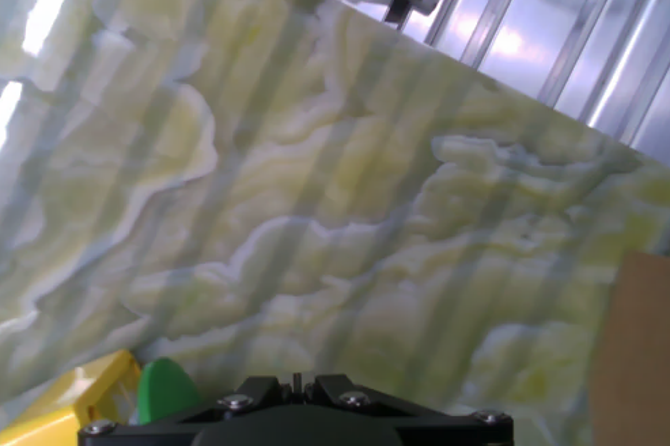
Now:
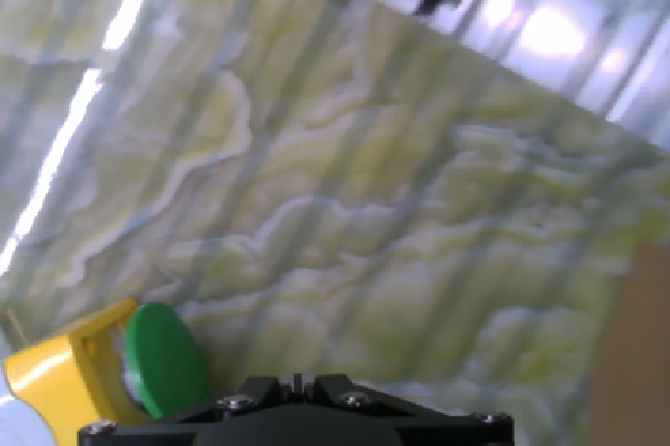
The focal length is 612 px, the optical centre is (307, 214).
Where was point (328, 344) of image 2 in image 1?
out of view
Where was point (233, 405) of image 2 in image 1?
on the gripper
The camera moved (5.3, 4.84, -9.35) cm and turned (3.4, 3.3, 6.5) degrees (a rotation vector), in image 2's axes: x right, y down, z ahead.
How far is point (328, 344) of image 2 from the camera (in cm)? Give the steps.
Match in image 1: out of view, so can't triangulate
Estimated depth: about 38.3 cm
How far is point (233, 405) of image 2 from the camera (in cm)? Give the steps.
Match in image 1: it moves with the camera, so can't triangulate
Estimated depth: about 12.9 cm
